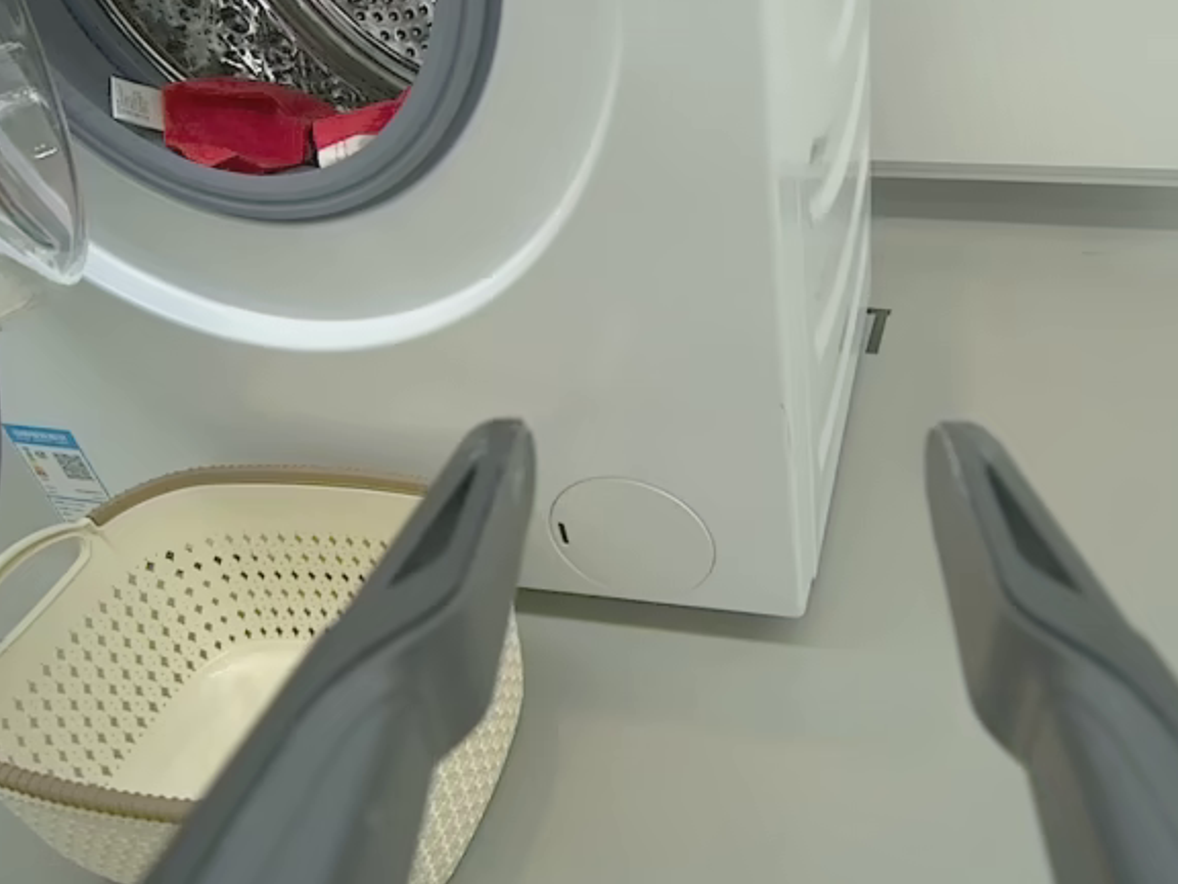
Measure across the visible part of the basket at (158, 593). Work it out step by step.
True size ~ 24.2 cm
Edges: (4, 801), (252, 468)
Apparent size = sqrt((252 - 4)**2 + (801 - 468)**2) = 415 px
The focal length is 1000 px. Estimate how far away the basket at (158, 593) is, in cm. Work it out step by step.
Depth = focal length * true size / apparent size = 1000 * 24.2 / 415 = 58.3 cm
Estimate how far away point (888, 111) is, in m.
1.077
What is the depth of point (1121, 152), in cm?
104.1
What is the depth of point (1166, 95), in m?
1.003
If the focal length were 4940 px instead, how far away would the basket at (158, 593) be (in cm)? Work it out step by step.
Depth = focal length * true size / apparent size = 4940 * 24.2 / 415 = 288.1 cm
